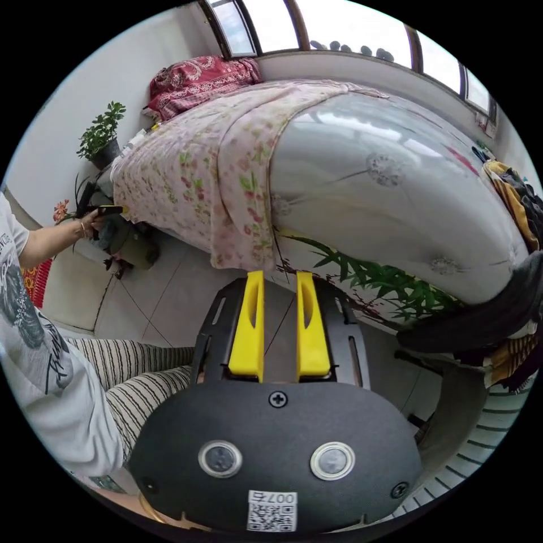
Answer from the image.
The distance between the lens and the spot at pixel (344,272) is 9 inches.
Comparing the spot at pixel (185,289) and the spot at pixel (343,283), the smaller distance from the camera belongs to the spot at pixel (343,283).
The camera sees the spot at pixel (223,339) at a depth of 3 inches.
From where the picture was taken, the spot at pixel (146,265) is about 47 inches away.
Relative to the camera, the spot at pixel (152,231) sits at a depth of 53 inches.
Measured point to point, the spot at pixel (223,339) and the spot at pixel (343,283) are 10 inches apart.
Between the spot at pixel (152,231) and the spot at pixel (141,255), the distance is 17 inches.
